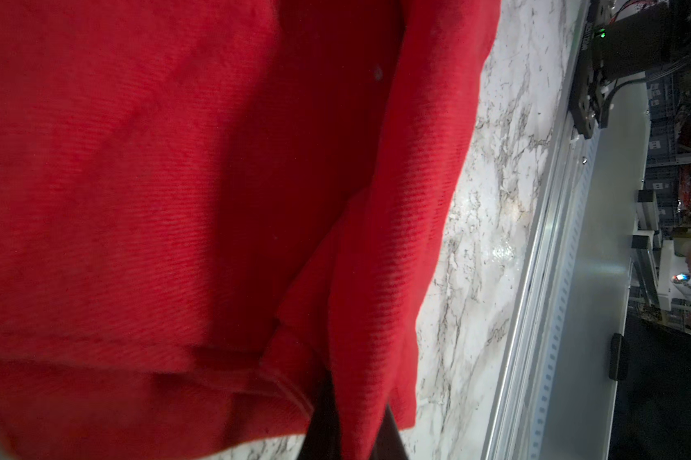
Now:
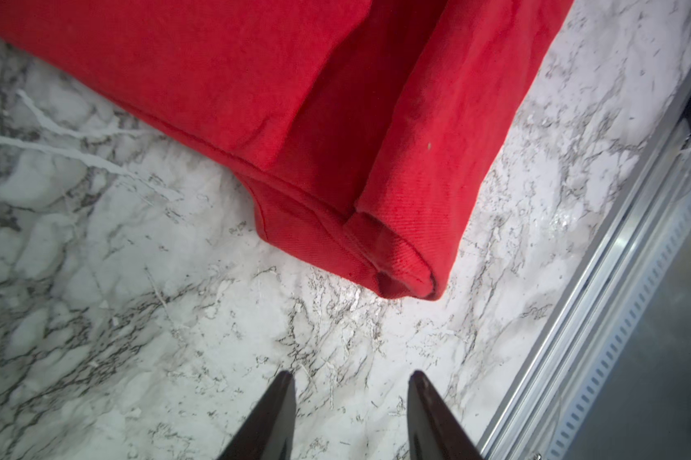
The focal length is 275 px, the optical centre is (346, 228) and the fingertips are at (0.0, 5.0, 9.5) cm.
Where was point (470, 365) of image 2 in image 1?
[449, 427]
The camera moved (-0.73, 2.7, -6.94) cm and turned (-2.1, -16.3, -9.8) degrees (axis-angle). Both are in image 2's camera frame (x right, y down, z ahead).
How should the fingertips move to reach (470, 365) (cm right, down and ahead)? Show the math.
Match in image 1: (449, 427)
Lens distortion: small
Without the rotation = (449, 427) rotated by (2.1, 16.3, 9.8) degrees = (505, 462)
Disparity in y = 462 - 365 = 97 px
Pixels from centre = 462 - 228 = 234 px
Depth = (focal length × move down - pixels from centre × move ahead) / disparity = (275 × 2.7 - 234 × (-6.94)) / 97 = (742.5 - (-1623.96)) / 97 = 2366.46 / 97 = 24.4 cm
Right of the camera ≈ 10.9 cm
Down from the camera ≈ 11.3 cm
From the fingertips = (right, down, depth) - fingertips = (10.9, 11.3, 24.4) - (0.0, 5.0, 9.5) = (10.9, 6.3, 14.9) cm
Between the fingers? no
